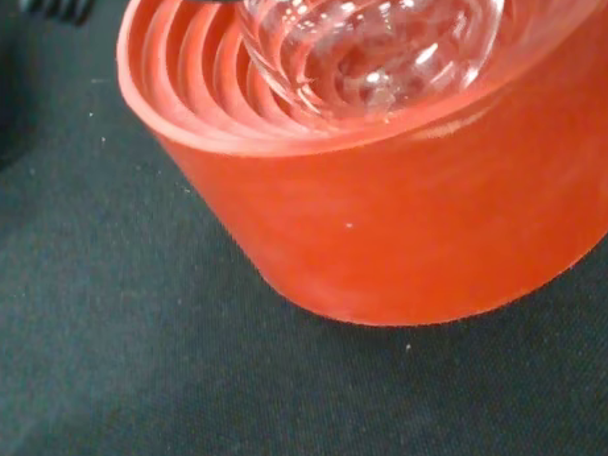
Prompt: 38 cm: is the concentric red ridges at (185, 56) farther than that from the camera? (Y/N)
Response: N

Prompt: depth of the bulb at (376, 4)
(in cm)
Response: 13.7 cm

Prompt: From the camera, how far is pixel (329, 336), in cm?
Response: 15.3 cm

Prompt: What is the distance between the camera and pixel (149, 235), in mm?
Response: 189 mm

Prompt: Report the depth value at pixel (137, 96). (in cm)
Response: 13.5 cm

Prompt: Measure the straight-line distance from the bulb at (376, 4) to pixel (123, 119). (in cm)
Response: 10.4 cm

